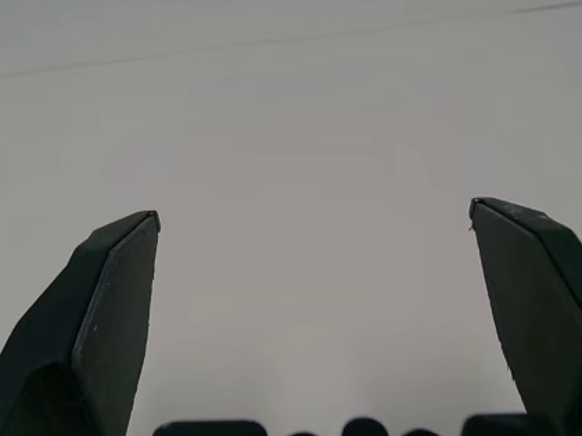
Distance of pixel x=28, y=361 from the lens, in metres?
I'd estimate 0.076 metres.

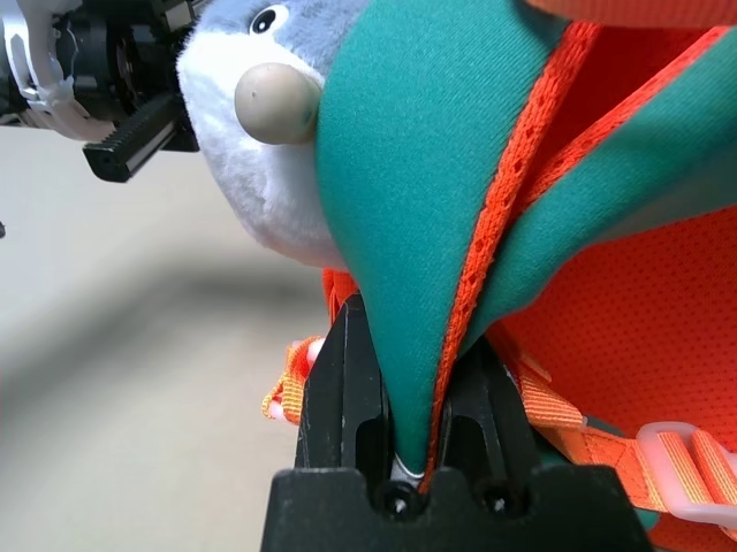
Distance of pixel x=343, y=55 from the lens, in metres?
I'd estimate 0.080 metres.

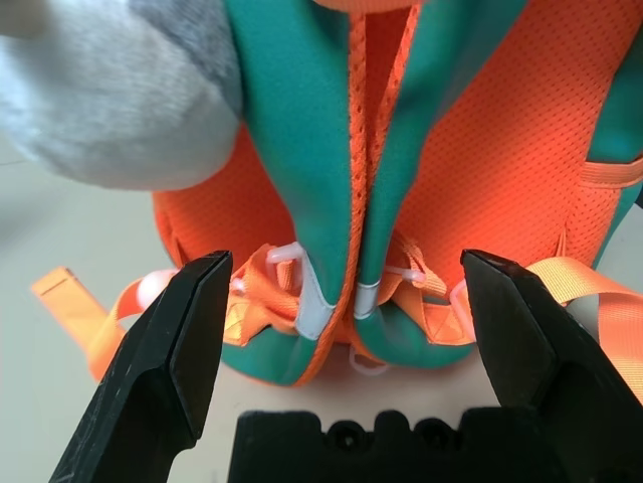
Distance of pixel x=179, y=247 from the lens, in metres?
I'd estimate 0.206 metres.

